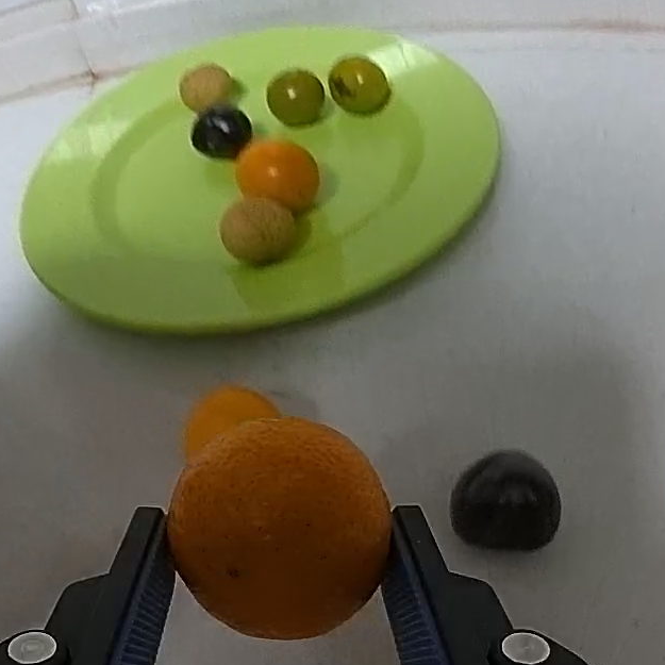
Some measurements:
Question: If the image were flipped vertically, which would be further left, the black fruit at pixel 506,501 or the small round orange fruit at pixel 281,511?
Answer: the small round orange fruit

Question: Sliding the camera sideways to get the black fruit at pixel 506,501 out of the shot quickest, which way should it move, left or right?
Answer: left

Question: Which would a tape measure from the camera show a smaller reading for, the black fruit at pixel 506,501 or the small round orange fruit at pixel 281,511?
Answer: the small round orange fruit

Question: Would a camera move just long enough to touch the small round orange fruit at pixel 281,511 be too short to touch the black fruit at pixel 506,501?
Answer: yes

